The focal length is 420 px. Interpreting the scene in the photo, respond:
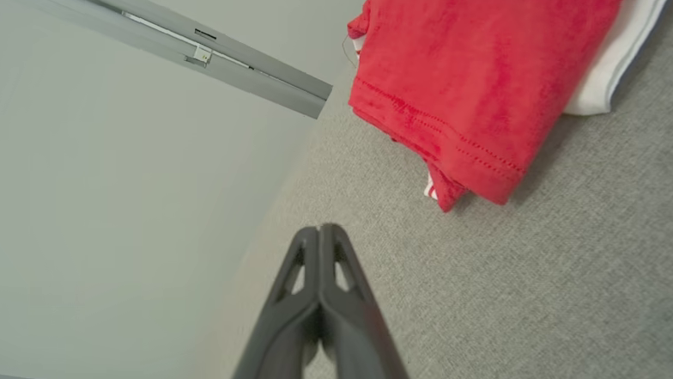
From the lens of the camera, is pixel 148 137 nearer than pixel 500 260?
No

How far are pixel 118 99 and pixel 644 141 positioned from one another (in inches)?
21.81

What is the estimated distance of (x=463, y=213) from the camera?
0.197 metres

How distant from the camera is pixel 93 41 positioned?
50.6 cm

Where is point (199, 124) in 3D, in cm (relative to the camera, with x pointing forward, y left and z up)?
(58.1, 19.1, 9.1)

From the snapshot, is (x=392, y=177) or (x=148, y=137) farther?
(x=148, y=137)

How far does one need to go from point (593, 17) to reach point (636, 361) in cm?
11.0

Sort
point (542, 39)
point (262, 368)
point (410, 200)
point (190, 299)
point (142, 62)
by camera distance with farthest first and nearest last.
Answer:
point (190, 299) → point (142, 62) → point (410, 200) → point (542, 39) → point (262, 368)

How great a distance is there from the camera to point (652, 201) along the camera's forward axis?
137 mm

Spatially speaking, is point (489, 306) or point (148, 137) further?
point (148, 137)

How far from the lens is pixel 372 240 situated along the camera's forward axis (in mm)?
248

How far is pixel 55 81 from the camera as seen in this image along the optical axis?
1.622ft

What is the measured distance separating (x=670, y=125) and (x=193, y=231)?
1.969 feet

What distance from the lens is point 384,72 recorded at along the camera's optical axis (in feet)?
0.725

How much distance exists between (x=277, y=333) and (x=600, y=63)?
0.147 m

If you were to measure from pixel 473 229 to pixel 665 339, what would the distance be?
3.06 inches

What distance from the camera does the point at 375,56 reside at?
0.228m

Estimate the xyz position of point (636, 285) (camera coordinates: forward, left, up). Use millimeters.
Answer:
(135, -92, -30)

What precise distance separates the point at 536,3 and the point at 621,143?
57 mm

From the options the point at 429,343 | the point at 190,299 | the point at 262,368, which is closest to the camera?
the point at 262,368

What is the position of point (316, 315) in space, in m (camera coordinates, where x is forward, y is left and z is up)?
(0.074, 0.004, -0.022)

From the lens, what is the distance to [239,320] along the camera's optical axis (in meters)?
0.401

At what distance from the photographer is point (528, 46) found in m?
0.158
